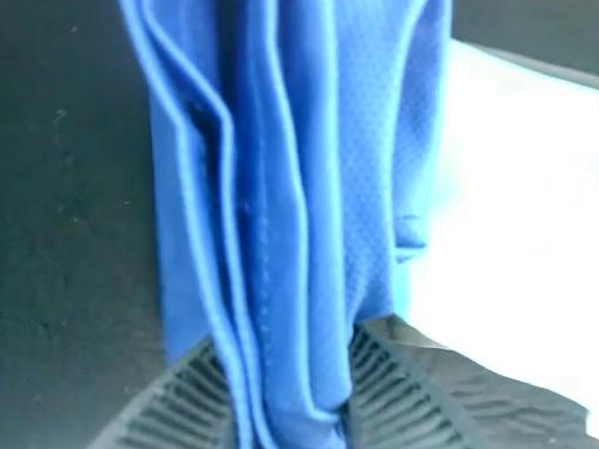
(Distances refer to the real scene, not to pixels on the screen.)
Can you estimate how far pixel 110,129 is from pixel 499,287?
0.200 m.
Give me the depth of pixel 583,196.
0.242 m.
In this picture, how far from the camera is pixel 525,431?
0.269 m.
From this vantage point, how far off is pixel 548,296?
0.240 m.
